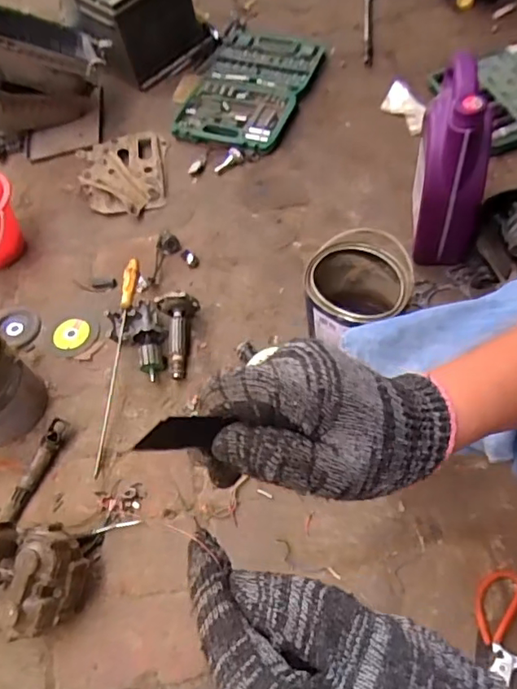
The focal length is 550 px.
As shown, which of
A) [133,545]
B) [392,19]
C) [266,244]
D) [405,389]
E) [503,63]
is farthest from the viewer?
[392,19]

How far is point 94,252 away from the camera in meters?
1.115

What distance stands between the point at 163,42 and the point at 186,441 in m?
0.922

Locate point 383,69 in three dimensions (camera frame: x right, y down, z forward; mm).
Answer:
(283, -612, 1309)

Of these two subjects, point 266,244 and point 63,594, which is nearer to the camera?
point 63,594

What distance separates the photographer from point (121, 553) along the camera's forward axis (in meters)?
0.785

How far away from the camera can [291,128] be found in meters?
1.229

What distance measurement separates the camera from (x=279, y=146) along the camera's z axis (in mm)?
1208

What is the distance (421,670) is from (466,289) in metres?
0.867

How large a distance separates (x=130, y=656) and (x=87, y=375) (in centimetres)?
45.6

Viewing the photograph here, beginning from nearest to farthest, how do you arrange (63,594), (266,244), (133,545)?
(63,594), (133,545), (266,244)

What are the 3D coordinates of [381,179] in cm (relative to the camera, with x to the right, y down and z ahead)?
(25.0, -32.9, 115.2)

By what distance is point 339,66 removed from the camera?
1.317m

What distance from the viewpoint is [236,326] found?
985 millimetres

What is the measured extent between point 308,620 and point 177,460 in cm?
70.6

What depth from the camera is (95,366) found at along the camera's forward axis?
95.9 centimetres

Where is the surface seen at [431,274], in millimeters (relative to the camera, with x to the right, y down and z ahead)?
(308, -121, 992)

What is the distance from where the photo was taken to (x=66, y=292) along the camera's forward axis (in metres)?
1.057

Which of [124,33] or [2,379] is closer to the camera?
[2,379]

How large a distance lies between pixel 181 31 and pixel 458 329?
1163 mm

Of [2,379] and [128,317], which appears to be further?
[128,317]

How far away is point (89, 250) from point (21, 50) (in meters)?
0.370

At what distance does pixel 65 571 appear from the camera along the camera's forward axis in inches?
27.25
